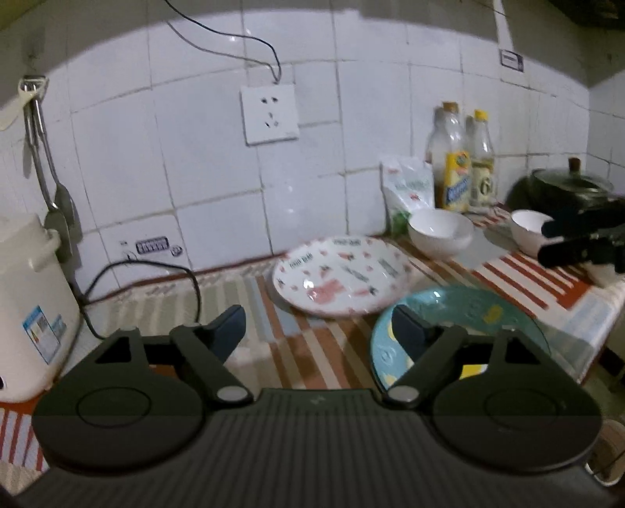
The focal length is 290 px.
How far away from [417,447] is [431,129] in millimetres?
609

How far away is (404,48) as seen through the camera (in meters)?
0.45

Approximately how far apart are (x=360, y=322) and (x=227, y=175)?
12.12 inches

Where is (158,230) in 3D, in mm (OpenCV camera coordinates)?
(-268, -20, 448)

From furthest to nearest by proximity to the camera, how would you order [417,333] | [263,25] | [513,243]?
1. [513,243]
2. [263,25]
3. [417,333]

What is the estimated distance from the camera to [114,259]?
1.432 feet

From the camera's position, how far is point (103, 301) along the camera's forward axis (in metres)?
0.42

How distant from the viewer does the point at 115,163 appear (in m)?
0.38

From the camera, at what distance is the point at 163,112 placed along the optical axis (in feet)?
1.23

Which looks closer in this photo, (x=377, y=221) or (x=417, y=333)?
(x=417, y=333)

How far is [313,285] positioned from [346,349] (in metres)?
0.13

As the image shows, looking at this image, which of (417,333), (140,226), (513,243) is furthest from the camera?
(513,243)

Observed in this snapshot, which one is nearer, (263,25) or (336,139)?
(263,25)

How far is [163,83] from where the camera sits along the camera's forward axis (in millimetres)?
355

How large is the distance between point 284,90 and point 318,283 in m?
0.31

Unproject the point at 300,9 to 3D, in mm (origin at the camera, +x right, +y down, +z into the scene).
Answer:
(-24, -383, 368)

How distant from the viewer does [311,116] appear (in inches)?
18.05

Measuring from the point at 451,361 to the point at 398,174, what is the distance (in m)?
0.51

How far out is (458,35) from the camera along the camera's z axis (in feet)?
1.52

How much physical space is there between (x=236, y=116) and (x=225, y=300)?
287mm

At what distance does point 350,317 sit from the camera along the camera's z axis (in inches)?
14.69

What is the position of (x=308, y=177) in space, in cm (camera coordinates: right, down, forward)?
(-1.1, -11.3, 50.2)

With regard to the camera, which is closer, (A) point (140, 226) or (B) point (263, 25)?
(B) point (263, 25)
